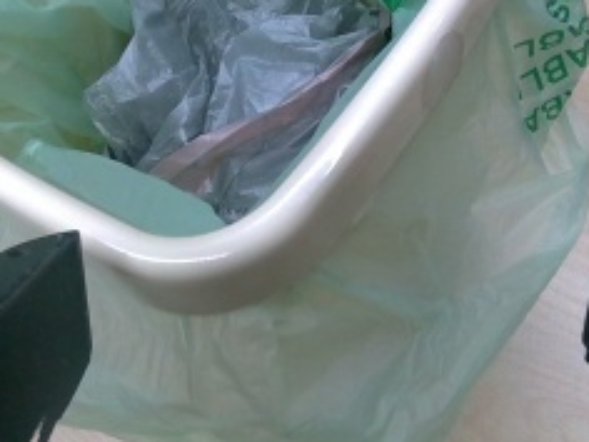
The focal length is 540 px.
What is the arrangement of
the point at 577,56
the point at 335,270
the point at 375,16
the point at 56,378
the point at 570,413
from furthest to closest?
the point at 570,413
the point at 375,16
the point at 577,56
the point at 335,270
the point at 56,378

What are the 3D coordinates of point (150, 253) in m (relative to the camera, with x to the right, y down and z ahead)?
(-0.027, 0.006, 0.101)

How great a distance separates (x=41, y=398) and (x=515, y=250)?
13.1 centimetres

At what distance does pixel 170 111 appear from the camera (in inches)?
7.55

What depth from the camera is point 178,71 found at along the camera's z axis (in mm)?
192

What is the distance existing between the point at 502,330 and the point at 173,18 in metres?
0.156

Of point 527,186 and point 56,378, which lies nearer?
point 56,378

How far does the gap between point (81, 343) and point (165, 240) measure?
1.05 inches

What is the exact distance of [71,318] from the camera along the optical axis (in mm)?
79

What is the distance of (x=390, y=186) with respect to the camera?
126 millimetres

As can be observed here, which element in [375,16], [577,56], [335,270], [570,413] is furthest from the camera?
[570,413]

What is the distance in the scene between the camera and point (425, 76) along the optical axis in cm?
11.4

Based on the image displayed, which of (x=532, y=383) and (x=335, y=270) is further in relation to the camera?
(x=532, y=383)

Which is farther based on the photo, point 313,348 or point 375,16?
point 375,16

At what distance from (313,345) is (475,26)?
8.2 centimetres

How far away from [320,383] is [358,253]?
0.032 m

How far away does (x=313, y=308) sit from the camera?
121 mm

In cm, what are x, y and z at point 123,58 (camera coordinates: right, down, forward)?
(-6.0, -5.7, 18.9)

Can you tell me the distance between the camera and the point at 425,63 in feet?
0.375

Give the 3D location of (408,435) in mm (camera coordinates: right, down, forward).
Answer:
(27, 51, 130)

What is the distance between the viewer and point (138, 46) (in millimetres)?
190

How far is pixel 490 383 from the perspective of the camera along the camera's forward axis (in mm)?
215
